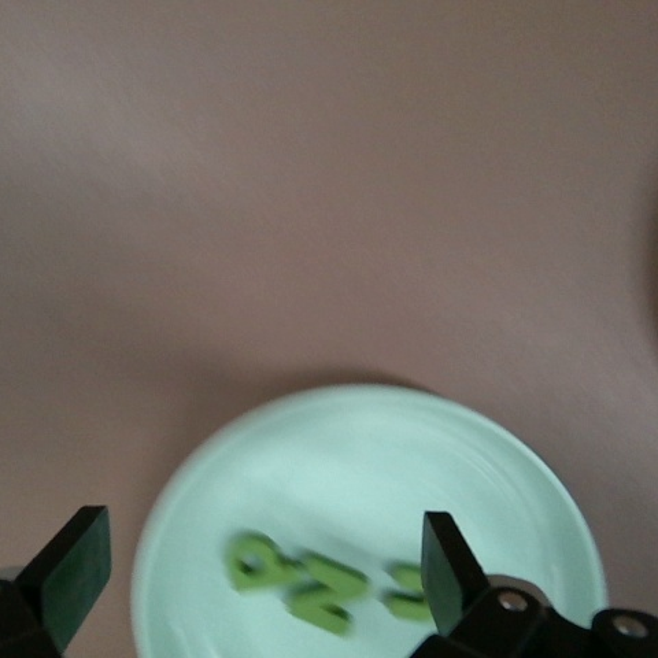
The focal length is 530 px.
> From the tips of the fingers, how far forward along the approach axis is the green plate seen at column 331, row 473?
approx. 6.9 cm
